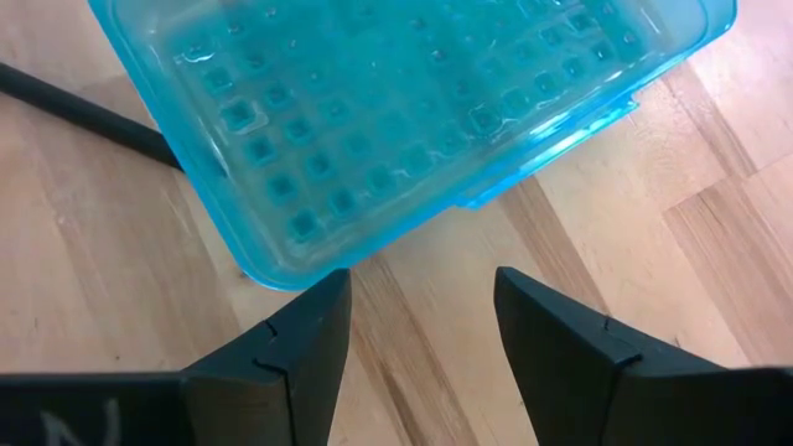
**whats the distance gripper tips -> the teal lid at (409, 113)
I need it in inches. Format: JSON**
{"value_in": 3.2}

